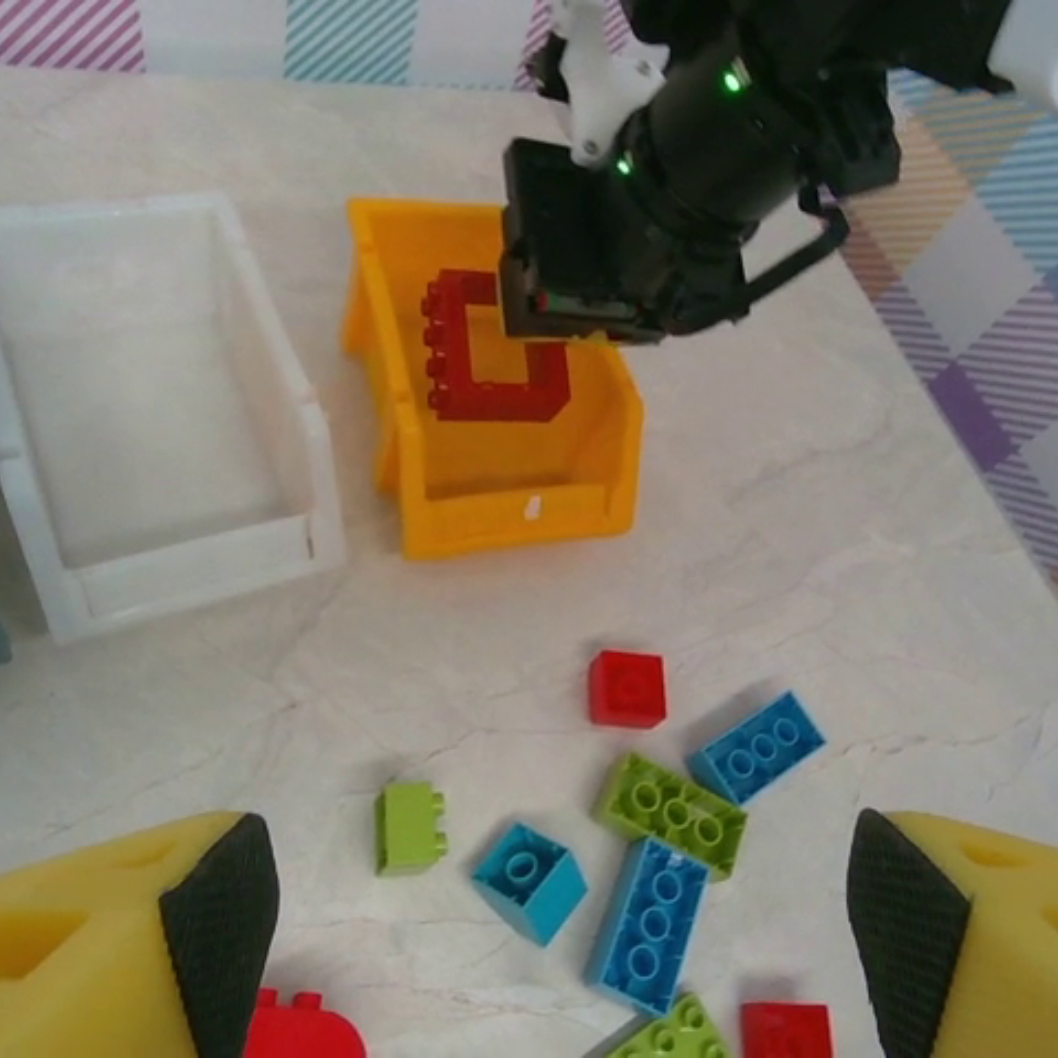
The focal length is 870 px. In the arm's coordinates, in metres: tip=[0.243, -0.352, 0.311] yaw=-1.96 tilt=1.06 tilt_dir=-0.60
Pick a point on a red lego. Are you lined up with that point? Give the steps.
Red lego: pixel (624, 682)
Where the gripper would land if lowered vertically: (309, 1012)
Offset right in the image ≈ 0.127 m
Offset up in the image ≈ 0.141 m
Image right, in the arm's axes = (cos(yaw), sin(yaw)) = (cos(-1.96), sin(-1.96)) = (-0.379, -0.925)
Image up, in the arm's axes = (-sin(yaw), cos(yaw)) = (0.925, -0.379)
Move = offset right · image right + offset up · image up = 0.127 · (-0.379, -0.925) + 0.141 · (0.925, -0.379) = (0.082, -0.171) m
Target = tip + move = (0.243, -0.352) + (0.082, -0.171) = (0.325, -0.523) m
Distance to move = √(0.082² + (-0.171)²) = 0.190 m
Lined up (within 0.02 m)? 0.190 ≥ 0.02, so no
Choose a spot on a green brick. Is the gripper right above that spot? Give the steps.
Green brick: pixel (649, 799)
Where the gripper would land if lowered vertically: (309, 1012)
Offset right in the image ≈ 0.138 m
Offset up in the image ≈ 0.088 m
Image right, in the arm's axes = (cos(yaw), sin(yaw)) = (cos(-1.96), sin(-1.96)) = (-0.379, -0.925)
Image up, in the arm's axes = (-sin(yaw), cos(yaw)) = (0.925, -0.379)
Move = offset right · image right + offset up · image up = 0.138 · (-0.379, -0.925) + 0.088 · (0.925, -0.379) = (0.029, -0.161) m
Target = tip + move = (0.243, -0.352) + (0.029, -0.161) = (0.272, -0.513) m
Distance to move = √(0.029² + (-0.161)²) = 0.164 m
Lined up (within 0.02 m)? 0.164 ≥ 0.02, so no
